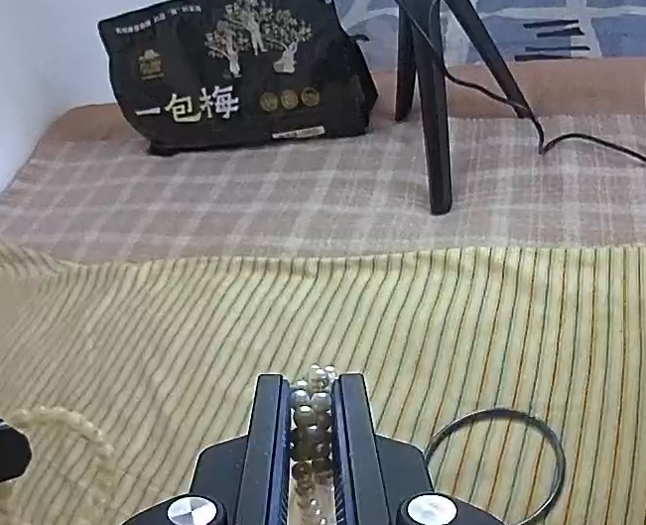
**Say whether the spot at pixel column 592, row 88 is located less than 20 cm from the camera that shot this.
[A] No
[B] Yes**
A

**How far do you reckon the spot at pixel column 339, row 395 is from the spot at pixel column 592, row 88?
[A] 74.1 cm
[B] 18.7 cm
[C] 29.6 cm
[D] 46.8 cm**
D

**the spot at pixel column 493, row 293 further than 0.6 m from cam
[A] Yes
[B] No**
B

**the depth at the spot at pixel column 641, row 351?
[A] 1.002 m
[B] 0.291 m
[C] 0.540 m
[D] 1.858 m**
B

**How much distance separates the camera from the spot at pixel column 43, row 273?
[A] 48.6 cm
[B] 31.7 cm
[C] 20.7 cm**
A

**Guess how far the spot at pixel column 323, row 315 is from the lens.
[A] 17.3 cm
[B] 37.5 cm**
B

